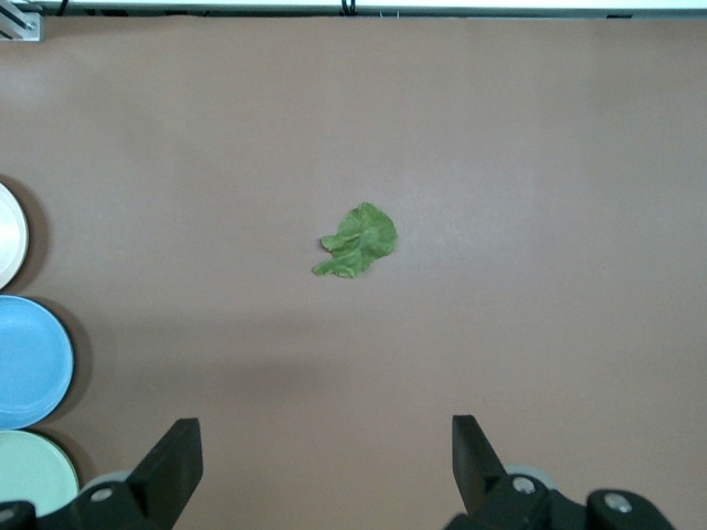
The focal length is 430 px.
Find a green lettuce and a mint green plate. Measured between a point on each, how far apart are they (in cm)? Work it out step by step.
Green lettuce: pixel (359, 242), depth ≈ 64.0 cm
Mint green plate: pixel (34, 475), depth ≈ 63.9 cm
Gap in the image plane ≈ 60.2 cm
Depth gap = 64.0 − 63.9 = 0.1 cm
Distance = √(gap in the image plane² + depth gap²) = √(60.2² + 0.1²) = 60.2 cm
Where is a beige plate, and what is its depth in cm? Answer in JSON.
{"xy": [10, 233], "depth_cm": 62.9}
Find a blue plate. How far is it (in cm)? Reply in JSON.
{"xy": [28, 361], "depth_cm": 64.0}
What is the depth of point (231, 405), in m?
0.648
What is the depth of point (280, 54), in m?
0.642
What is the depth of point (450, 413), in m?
0.647
